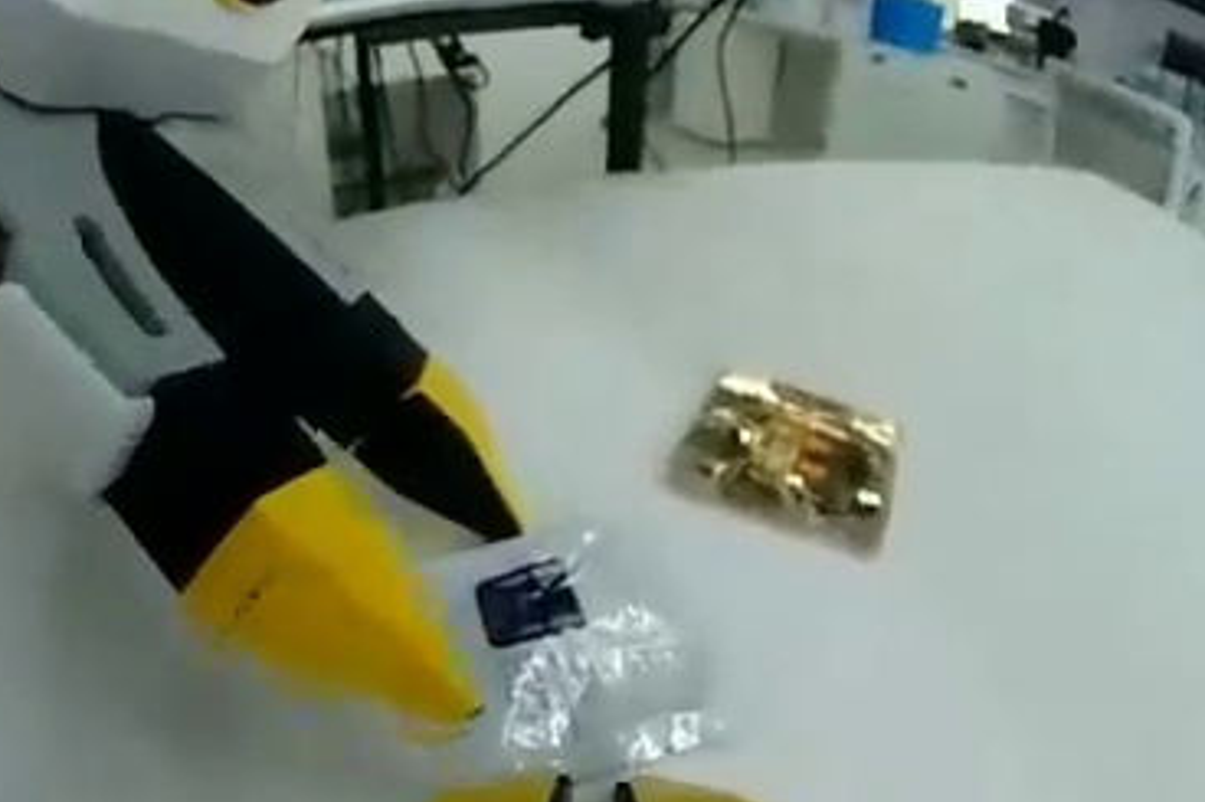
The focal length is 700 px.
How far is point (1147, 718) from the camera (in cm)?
12.8
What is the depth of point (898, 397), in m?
0.234
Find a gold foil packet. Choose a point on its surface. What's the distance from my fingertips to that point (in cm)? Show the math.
Where the fingertips would meet: at (653, 755), depth: about 12.8 cm
Gold foil packet: at (784, 453), depth: about 20.4 cm
Ahead = object depth - fingertip depth = 20.4 - 12.8 = 7.6 cm
Right of the fingertips: about 4.6 cm
Down from the fingertips: about -6.1 cm
Total distance = sqrt(ahead^2 + right^2 + down^2) = sqrt(7.6^2 + 4.6^2 + (-6.1)^2) = 10.8 cm
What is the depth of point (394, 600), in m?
0.100
